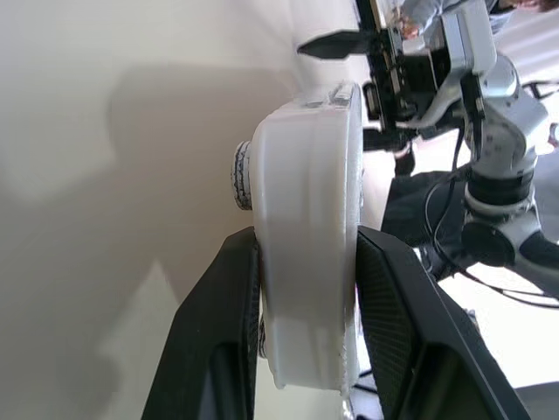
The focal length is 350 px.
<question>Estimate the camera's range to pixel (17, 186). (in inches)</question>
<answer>~3.2 in</answer>
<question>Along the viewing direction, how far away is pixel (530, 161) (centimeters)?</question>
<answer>~31.4 cm</answer>
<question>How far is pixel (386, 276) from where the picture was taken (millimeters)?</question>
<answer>~71 mm</answer>
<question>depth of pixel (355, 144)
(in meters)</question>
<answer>~0.080 m</answer>
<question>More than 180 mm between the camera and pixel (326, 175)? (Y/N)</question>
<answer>N</answer>
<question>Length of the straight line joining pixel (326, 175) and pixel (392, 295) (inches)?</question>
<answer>~1.2 in</answer>
